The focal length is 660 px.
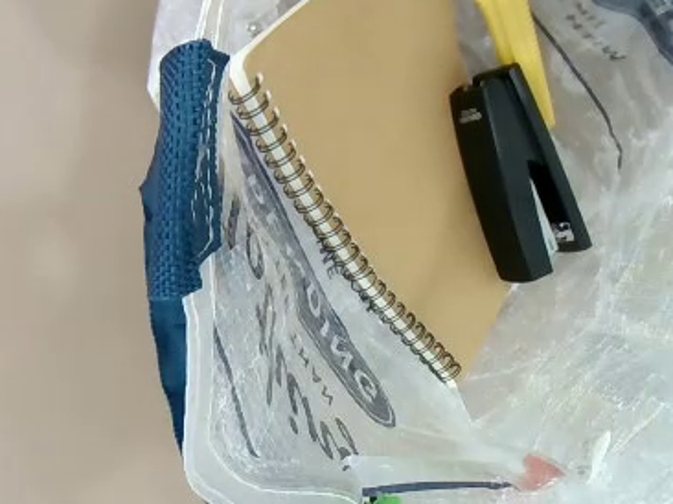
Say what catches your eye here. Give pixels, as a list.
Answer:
- yellow knife [499, 13]
- brown spiral notebook [363, 177]
- black stapler [519, 177]
- navy handle [182, 232]

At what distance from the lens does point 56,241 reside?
346 mm

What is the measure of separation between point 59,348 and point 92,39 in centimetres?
17.2

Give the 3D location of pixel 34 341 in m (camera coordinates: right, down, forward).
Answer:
(-0.170, 0.045, 0.345)

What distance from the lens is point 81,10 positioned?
1.111 feet

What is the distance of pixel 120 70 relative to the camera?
348mm

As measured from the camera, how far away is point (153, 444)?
1.202 feet

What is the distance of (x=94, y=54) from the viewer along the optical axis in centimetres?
34.3

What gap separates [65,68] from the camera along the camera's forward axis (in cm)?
34.0

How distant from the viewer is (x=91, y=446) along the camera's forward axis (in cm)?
35.6

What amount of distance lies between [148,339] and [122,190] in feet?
0.28

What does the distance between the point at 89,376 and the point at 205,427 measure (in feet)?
0.83

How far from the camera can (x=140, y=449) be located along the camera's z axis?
0.36m

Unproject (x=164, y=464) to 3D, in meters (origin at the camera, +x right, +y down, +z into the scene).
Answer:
(-0.103, 0.122, 0.368)
